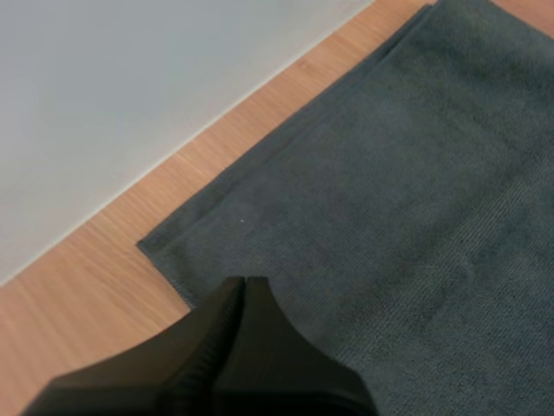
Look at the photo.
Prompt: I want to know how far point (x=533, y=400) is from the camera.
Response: 21.5 cm

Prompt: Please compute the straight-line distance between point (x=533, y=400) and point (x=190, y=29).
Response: 31.4 cm

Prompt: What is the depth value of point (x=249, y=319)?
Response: 8.9 cm

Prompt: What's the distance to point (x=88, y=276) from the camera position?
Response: 24.0 cm

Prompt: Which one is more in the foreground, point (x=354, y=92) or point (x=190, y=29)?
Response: point (x=190, y=29)

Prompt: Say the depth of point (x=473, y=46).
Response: 32.5 cm

